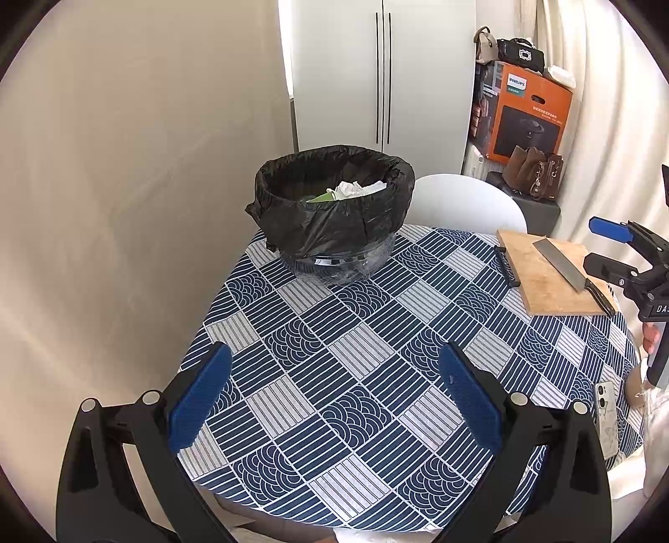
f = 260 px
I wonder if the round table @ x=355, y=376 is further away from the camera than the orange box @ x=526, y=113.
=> No
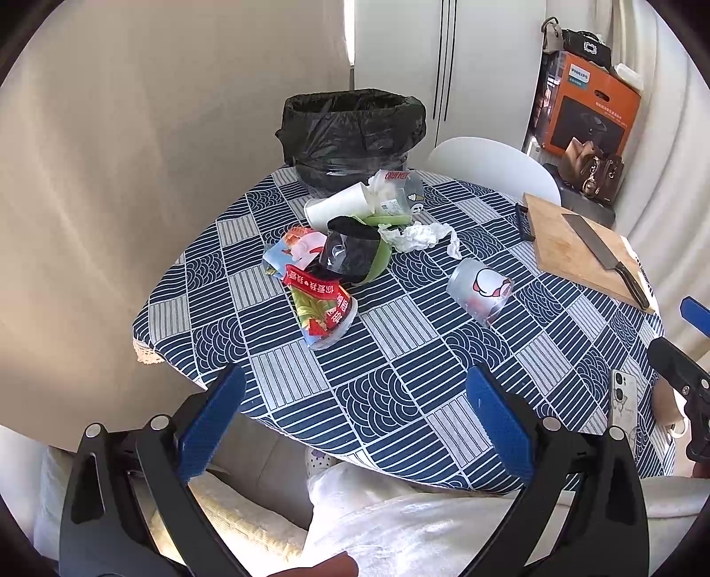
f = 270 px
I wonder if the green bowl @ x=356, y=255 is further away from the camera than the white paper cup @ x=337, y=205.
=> No
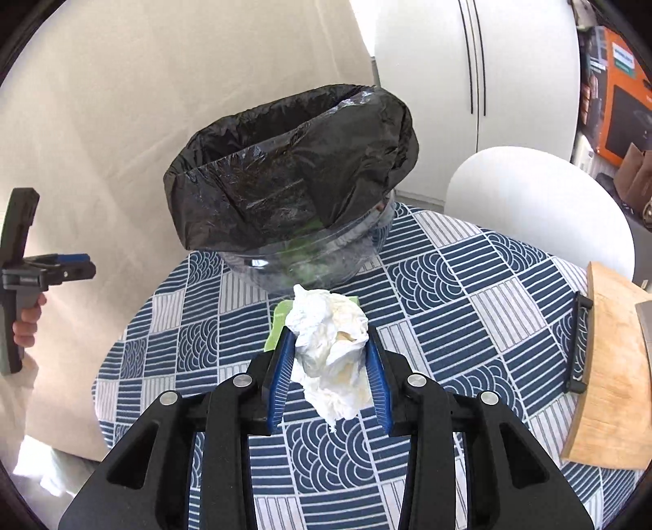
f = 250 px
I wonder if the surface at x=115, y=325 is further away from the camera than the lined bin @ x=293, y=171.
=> Yes
